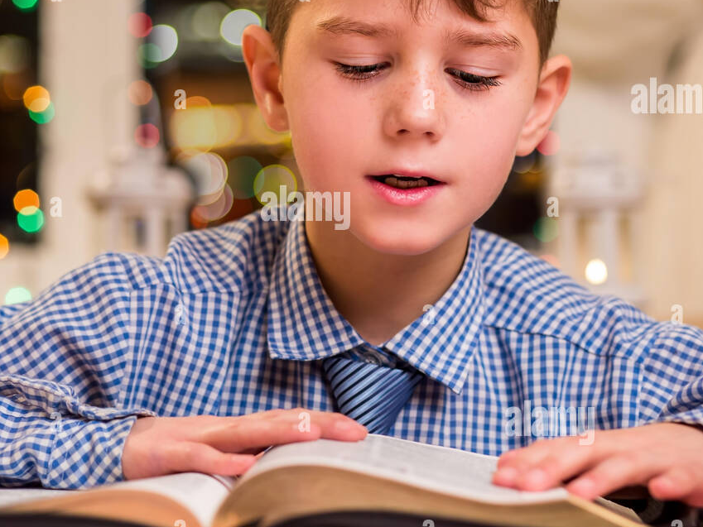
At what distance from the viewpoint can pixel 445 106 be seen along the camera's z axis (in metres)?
0.72

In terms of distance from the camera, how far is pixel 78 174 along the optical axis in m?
2.60

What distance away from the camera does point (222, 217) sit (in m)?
2.59

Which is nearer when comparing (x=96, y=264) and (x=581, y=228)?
(x=96, y=264)

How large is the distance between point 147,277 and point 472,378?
31 centimetres

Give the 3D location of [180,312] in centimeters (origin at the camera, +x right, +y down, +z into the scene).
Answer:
(-15, 4, 89)

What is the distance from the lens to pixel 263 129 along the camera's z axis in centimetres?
263

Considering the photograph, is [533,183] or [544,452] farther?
[533,183]

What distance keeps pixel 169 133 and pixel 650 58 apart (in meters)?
1.23

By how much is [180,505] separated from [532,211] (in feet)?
7.29

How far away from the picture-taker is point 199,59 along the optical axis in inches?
104

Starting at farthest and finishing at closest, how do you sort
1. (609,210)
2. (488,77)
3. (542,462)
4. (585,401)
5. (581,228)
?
1. (581,228)
2. (609,210)
3. (585,401)
4. (488,77)
5. (542,462)

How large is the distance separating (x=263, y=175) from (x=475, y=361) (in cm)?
181

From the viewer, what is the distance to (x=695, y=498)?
1.84ft

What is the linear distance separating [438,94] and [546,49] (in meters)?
0.23

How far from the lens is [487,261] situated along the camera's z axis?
1.01 metres

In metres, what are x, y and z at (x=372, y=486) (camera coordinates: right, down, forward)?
(0.01, 0.10, 0.46)

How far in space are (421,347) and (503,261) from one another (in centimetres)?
22

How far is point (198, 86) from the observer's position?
265cm

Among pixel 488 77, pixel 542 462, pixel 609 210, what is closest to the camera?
pixel 542 462

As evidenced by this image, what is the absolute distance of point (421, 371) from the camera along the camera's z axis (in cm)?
83

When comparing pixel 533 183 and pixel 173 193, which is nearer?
pixel 173 193

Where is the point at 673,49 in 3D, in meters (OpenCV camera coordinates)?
(0.75, -0.50, 2.36)
